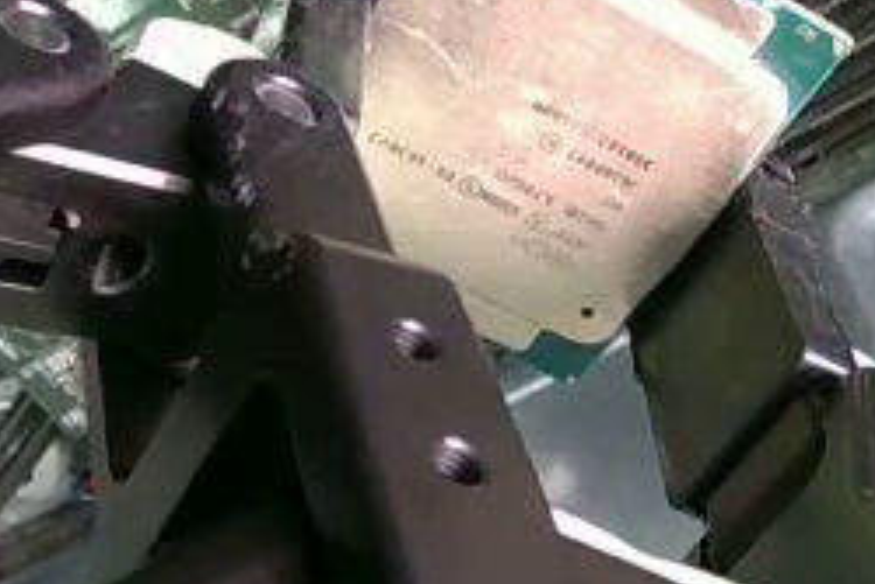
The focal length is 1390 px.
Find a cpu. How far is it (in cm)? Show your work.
Pixel: (589, 82)
Opposite edges: (367, 9), (714, 213)
Apparent span = sqrt((714 - 367)^2 + (213 - 9)^2) = 403 px
Actual span ≈ 4.2 cm
Depth = focal length * actual span / apparent span = 1390 * 4.2 / 403 = 14.5 cm
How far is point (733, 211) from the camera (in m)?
0.146
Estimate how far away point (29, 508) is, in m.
0.322
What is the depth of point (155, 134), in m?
0.115
